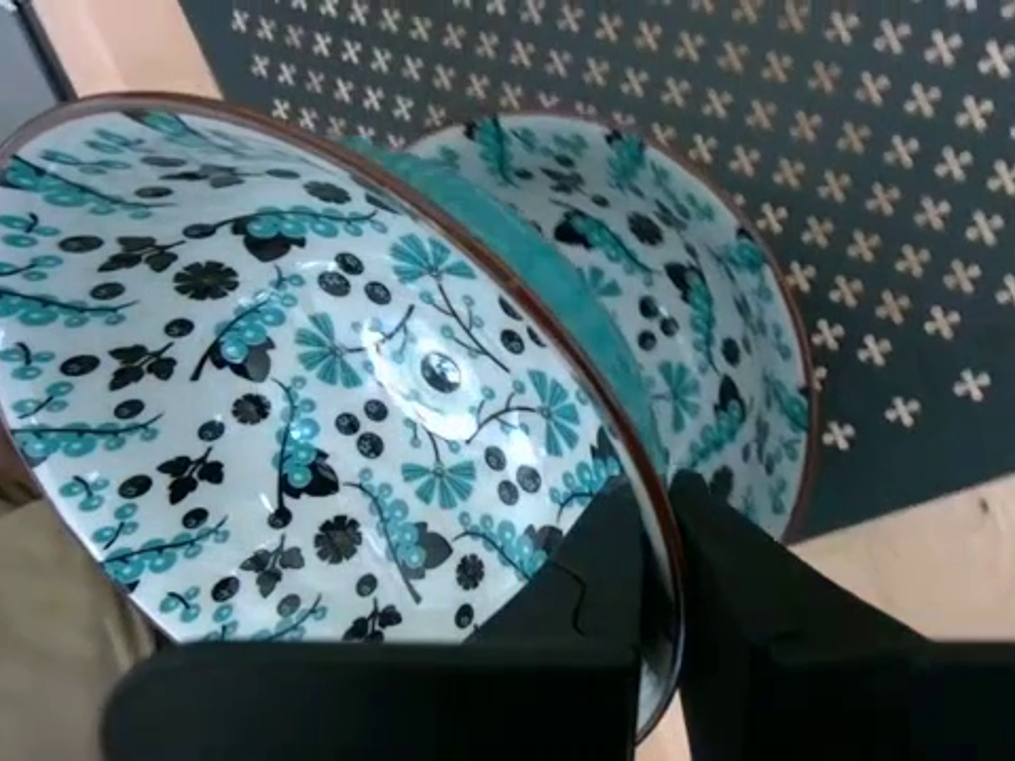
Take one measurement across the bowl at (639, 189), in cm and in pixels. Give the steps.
Actual span: about 8.6 cm
Opposite edges: (520, 113), (811, 475)
Apparent span = sqrt((811 - 520)^2 + (475 - 113)^2) = 464 px
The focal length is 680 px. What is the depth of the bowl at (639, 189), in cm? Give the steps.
Depth = focal length * actual span / apparent span = 680 * 8.6 / 464 = 12.6 cm
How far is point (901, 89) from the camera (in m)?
0.154
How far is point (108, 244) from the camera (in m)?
0.124
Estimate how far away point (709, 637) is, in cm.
7.4
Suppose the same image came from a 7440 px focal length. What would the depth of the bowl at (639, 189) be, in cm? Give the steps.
Depth = focal length * actual span / apparent span = 7440 * 8.6 / 464 = 137.9 cm
